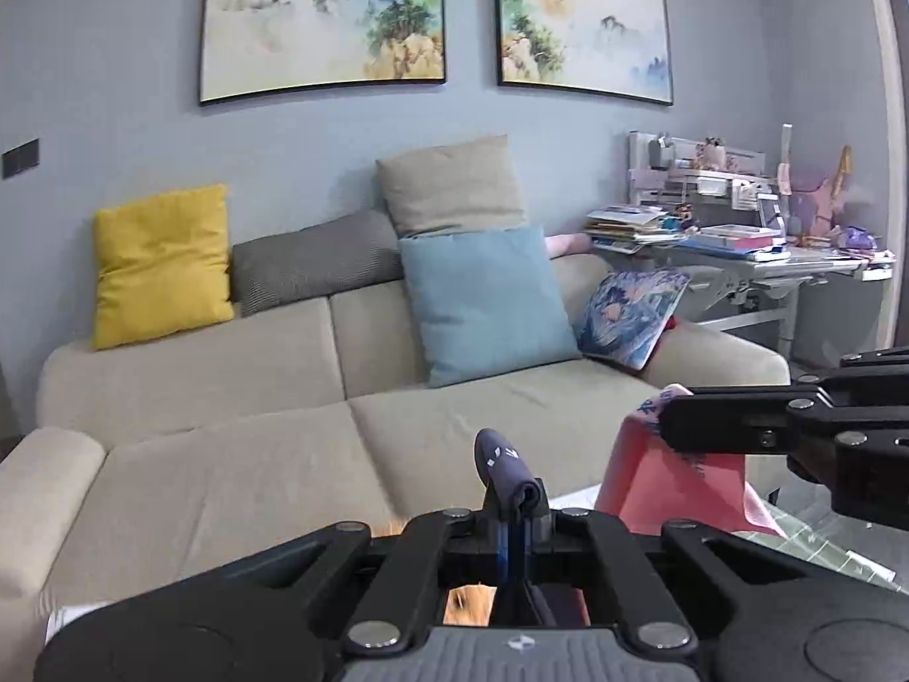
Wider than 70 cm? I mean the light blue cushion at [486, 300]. no
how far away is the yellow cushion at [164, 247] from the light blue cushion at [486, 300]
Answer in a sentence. As the crow flies, the light blue cushion at [486, 300] to the yellow cushion at [164, 247] is 92.8 cm.
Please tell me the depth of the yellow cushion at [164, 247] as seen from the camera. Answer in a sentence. Relative to the camera, the yellow cushion at [164, 247] sits at a depth of 105.4 cm.
